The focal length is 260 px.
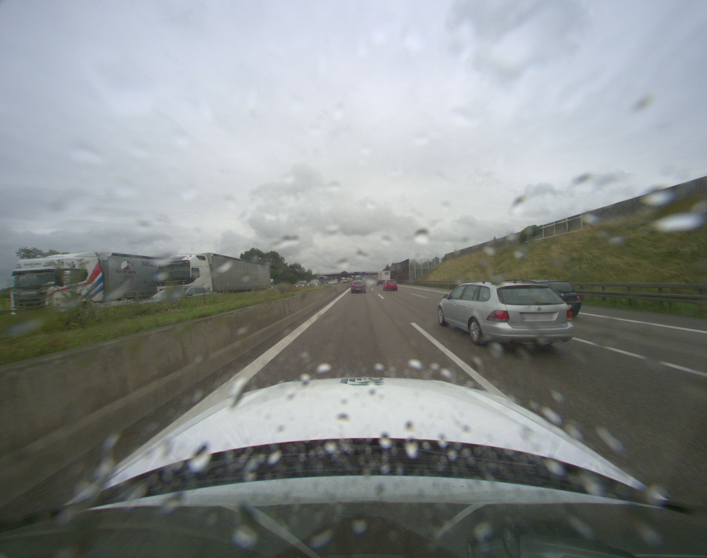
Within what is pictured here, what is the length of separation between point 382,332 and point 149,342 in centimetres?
545

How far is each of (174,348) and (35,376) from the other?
160cm

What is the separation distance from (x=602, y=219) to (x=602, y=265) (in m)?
11.3

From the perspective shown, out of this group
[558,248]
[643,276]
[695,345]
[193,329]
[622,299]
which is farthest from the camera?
[558,248]

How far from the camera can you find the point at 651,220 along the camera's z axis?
20.8 m

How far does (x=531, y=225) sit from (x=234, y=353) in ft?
142

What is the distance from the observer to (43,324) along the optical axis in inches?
149

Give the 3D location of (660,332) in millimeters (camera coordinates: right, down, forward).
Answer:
(7971, 1441, 6974)

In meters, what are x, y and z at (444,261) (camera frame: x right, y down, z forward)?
(24.40, -4.43, 75.06)

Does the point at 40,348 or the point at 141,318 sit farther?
the point at 141,318

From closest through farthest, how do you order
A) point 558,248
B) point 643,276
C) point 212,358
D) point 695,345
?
point 212,358 < point 695,345 < point 643,276 < point 558,248

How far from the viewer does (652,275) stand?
1558cm

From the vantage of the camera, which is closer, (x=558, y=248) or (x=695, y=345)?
(x=695, y=345)

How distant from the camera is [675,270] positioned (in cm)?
1481

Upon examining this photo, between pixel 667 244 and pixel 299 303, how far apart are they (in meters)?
22.4

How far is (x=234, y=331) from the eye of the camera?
5394 millimetres

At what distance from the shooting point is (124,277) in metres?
18.0

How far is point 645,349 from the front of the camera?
541 centimetres

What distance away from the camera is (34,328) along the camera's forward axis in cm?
375

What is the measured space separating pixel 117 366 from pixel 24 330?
84.1 inches

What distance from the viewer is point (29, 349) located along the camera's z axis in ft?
8.04

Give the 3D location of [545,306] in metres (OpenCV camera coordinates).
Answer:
(2.97, 0.46, 4.21)

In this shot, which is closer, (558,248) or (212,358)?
(212,358)
